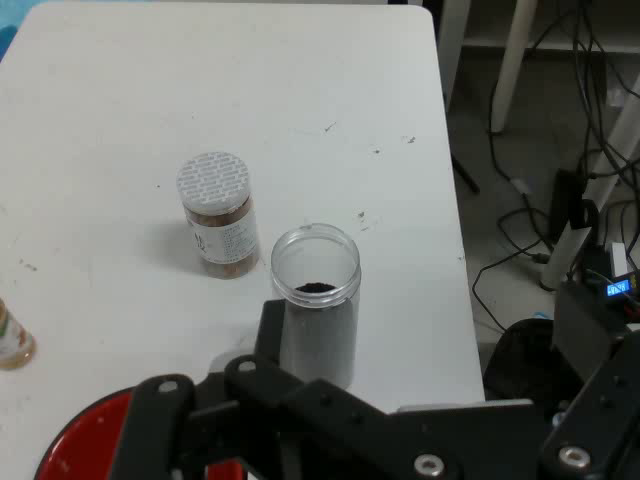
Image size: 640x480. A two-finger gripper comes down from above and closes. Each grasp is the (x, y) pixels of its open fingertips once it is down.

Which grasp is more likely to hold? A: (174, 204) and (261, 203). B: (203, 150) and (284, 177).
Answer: A

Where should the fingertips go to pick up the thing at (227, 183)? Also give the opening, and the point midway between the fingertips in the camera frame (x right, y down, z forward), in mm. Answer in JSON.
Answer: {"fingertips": [[171, 209], [262, 190]], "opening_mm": 84, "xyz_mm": [-95, -37, 555]}

